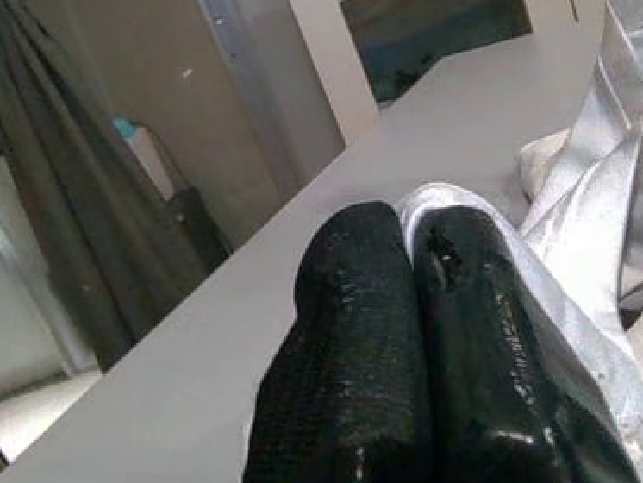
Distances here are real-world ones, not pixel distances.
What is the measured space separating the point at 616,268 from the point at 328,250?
111mm

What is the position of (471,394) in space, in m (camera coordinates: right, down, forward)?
(0.013, 0.013, 0.061)

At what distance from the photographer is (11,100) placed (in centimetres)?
111.9

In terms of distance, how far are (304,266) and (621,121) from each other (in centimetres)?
17.1

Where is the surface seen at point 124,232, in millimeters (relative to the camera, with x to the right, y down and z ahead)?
(-321, -17, 1171)

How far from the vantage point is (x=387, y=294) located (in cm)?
7.1

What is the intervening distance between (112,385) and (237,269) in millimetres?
114

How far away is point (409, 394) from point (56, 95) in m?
1.165

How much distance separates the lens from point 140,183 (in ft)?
3.871

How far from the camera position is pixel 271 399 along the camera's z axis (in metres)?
0.067

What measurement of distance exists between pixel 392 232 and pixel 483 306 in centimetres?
1.8

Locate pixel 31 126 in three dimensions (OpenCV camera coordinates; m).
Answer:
(-0.463, -0.185, 1.135)

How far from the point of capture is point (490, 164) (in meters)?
0.453

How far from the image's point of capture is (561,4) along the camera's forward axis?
90.5 centimetres

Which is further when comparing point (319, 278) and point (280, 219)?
point (280, 219)

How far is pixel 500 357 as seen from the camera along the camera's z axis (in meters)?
0.063

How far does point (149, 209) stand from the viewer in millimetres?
1188

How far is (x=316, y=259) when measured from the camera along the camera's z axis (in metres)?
0.077
